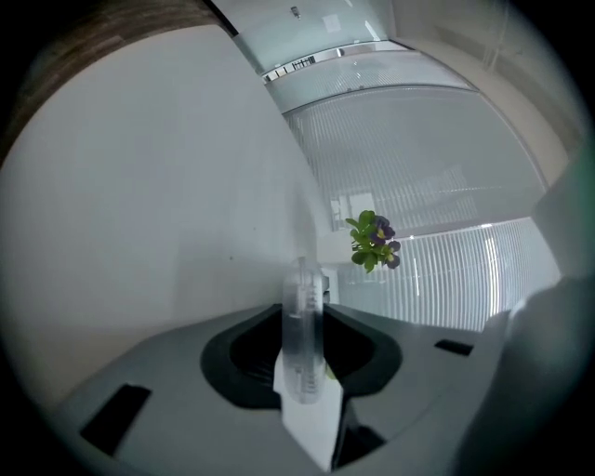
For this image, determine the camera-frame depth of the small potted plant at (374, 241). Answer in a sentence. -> Its depth is about 23.6 cm.
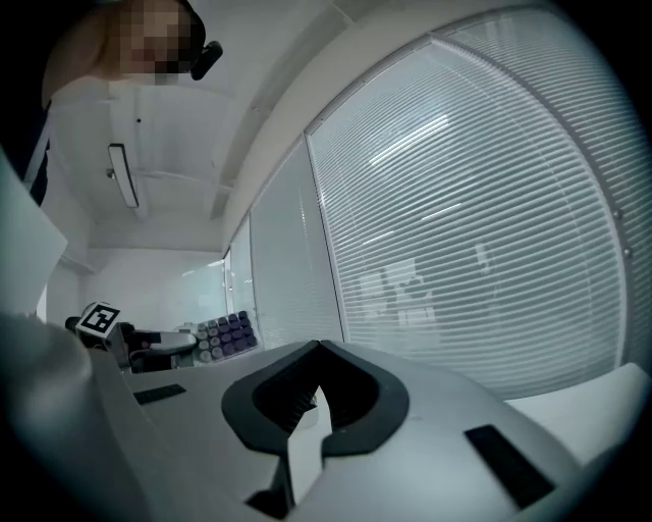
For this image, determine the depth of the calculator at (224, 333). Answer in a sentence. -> Its depth is about 22.8 cm.
